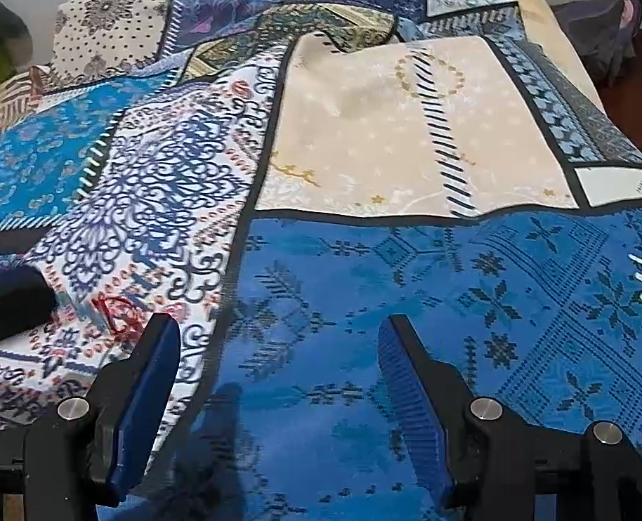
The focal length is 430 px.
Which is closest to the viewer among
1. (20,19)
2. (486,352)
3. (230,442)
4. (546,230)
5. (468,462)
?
(468,462)

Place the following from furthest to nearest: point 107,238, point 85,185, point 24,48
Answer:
point 24,48, point 85,185, point 107,238

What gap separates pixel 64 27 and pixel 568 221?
0.77 m

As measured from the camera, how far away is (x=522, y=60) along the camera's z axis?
0.29 metres

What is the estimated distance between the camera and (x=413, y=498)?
0.11m

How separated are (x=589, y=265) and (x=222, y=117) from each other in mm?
216

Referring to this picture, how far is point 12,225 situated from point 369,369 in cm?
32.3

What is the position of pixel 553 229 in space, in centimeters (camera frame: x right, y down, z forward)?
(10.8, -1.2, 17.9)

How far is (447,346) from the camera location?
14.3 centimetres

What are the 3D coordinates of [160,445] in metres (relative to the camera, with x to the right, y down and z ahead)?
(-0.049, 0.060, 0.122)

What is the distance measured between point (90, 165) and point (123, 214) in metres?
0.15

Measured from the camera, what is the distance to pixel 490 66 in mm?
286

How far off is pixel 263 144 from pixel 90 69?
49.3 cm

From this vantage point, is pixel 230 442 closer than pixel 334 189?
Yes

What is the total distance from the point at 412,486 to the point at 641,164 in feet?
0.73

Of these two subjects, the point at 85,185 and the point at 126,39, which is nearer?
the point at 85,185

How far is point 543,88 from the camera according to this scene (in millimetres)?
259

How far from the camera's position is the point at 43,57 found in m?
1.43

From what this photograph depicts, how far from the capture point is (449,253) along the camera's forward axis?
18.0 centimetres

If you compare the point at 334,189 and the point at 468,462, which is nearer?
the point at 468,462

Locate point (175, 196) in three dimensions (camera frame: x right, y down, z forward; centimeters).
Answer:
(-7.7, -3.3, 22.0)

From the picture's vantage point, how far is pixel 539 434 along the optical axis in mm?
75

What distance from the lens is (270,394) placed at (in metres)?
0.14
